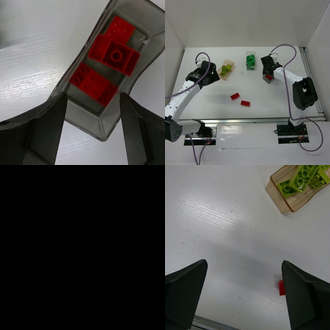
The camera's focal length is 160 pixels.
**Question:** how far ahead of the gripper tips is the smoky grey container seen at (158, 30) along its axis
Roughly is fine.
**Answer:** 99mm

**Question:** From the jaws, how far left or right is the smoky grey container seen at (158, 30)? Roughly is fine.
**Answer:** right by 85mm

